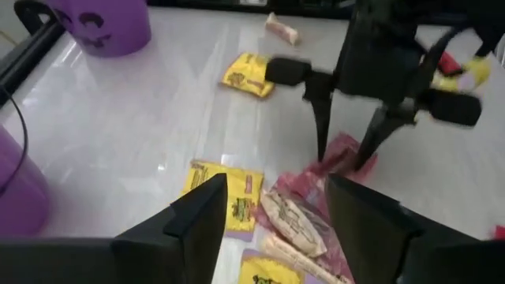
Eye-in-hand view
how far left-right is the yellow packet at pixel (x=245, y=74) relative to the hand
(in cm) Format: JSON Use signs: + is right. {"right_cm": -2.5}
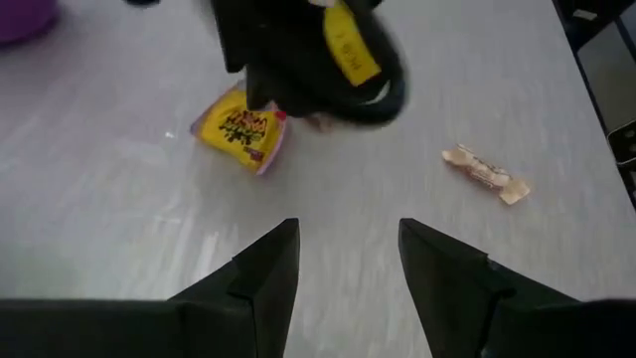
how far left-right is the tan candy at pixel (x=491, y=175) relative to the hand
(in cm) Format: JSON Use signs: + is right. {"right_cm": 14.7}
